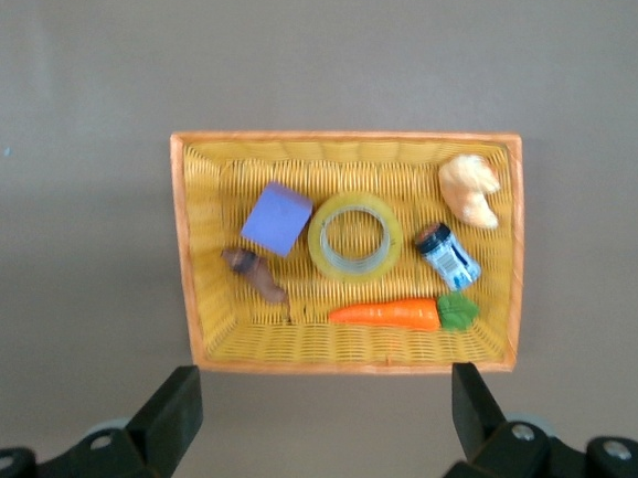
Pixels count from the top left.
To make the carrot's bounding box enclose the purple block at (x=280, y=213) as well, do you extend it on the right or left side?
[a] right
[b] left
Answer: b
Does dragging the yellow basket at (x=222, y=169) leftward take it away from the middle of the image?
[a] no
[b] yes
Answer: b
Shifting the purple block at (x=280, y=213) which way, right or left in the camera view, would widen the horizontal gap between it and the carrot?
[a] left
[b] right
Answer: a
